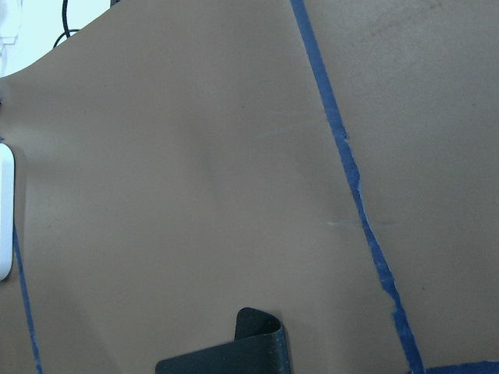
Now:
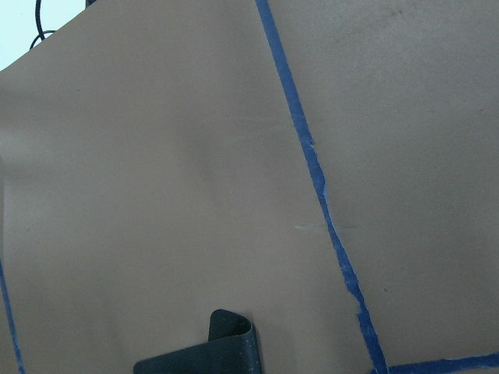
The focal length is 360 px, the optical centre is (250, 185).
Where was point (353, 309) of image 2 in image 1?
[388, 308]
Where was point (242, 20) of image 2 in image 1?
[275, 15]
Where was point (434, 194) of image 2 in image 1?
[476, 189]
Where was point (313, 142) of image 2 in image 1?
[348, 137]
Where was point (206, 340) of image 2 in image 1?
[232, 339]
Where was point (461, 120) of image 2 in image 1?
out of view
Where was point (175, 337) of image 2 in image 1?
[199, 336]
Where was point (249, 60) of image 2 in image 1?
[281, 54]
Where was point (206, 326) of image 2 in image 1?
[232, 324]
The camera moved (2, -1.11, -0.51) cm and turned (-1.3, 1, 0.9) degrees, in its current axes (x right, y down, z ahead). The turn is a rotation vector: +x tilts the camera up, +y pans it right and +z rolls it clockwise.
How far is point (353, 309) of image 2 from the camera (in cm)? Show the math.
Same point in image 1: (388, 308)
Lens distortion: small
Without the rotation = (388, 308) rotated by (1.3, -1, -0.9) degrees = (382, 296)
Parallax in x = 382 - 353 = 29 px
Pixels from centre = 382 - 250 = 132 px
Depth = (focal length * move right - pixels from centre * move ahead) / parallax = (360 * 2 - 132 * (-0.51)) / 29 = (720 - (-67.32)) / 29 = 787.32 / 29 = 27.1 cm
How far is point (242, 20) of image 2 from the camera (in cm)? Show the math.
Same point in image 1: (275, 15)
Lens distortion: small
Without the rotation = (275, 15) rotated by (1.3, -1, -0.9) degrees = (266, 5)
Parallax in x = 266 - 242 = 24 px
Pixels from centre = 266 - 250 = 16 px
Depth = (focal length * move right - pixels from centre * move ahead) / parallax = (360 * 2 - 16 * (-0.51)) / 24 = (720 - (-8.16)) / 24 = 728.16 / 24 = 30.3 cm
